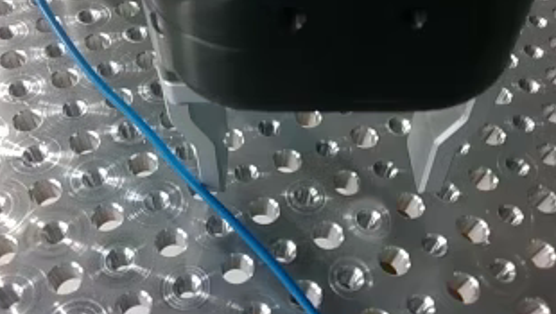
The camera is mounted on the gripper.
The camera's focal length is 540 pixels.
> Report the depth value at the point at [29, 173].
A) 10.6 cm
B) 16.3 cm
B
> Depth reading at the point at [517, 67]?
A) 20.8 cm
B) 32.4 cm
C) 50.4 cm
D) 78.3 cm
A
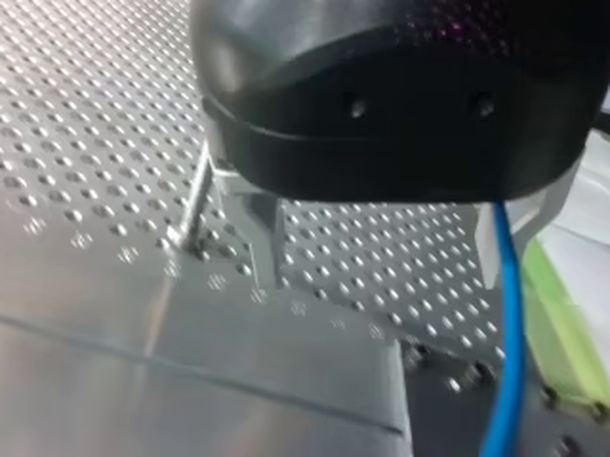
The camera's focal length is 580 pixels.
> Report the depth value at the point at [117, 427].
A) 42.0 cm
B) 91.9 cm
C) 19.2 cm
C
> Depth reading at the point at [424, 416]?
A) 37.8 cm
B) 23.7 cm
B
